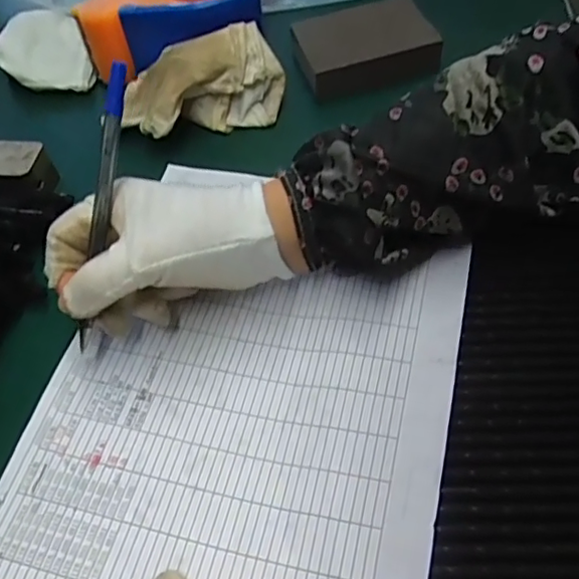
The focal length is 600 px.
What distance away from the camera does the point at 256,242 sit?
11.01 inches

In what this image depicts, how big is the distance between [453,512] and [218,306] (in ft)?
0.544

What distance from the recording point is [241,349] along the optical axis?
0.324m

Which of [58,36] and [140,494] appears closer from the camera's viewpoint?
[140,494]

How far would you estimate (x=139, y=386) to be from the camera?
0.318 meters

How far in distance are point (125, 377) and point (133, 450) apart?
0.043 m

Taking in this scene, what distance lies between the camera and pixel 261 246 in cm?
28.3

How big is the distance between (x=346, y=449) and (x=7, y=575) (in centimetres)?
16.3

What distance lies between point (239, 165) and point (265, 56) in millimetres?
84

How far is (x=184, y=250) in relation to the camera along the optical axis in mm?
272

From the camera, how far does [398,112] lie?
291 mm

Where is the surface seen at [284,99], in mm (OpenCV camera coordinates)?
(-3, -141, 442)

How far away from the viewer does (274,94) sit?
434 millimetres

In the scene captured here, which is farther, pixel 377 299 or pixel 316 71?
pixel 316 71

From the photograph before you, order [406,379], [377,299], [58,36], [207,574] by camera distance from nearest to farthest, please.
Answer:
[207,574], [406,379], [377,299], [58,36]

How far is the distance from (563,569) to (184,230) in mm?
239

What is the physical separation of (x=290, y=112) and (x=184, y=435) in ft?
0.832

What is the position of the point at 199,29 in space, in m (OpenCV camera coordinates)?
(-0.066, -0.190, 0.437)

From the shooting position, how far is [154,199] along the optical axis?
0.942ft

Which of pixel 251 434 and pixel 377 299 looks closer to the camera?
pixel 251 434

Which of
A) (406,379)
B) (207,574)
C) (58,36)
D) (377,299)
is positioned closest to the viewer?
(207,574)

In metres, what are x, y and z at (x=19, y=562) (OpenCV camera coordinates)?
(-0.123, 0.124, 0.271)

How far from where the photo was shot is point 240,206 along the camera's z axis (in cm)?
28.5
